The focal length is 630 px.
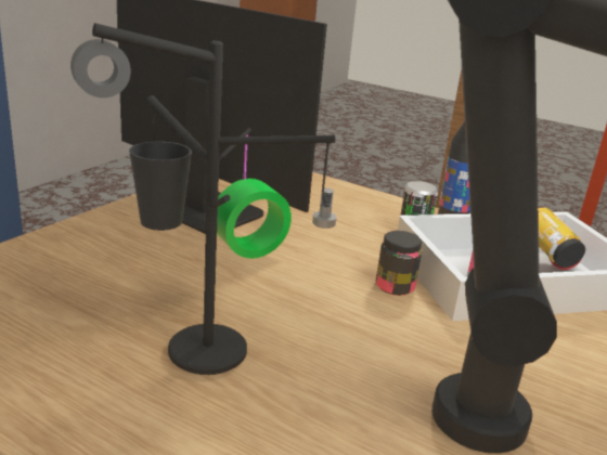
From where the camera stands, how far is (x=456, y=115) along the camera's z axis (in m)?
2.469

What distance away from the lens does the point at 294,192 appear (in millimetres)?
1188

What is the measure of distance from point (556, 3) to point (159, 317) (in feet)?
2.273

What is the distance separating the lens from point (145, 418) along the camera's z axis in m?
0.773

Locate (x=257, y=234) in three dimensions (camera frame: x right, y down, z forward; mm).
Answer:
(-66, 10, 917)

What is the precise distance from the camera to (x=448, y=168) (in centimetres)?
136.9

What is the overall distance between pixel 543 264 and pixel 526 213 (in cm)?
64.2

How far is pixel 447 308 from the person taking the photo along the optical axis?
1058 mm

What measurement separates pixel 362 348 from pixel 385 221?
497 mm

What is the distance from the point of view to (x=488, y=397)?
0.763 meters

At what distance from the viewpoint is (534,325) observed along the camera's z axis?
69.8cm

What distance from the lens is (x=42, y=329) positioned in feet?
3.025

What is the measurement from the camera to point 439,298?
3.555 ft

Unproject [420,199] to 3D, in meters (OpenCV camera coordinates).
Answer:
(0.228, -0.054, 1.241)

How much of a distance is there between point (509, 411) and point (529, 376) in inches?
6.08

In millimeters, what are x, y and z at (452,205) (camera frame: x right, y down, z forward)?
(324, -48, 1378)
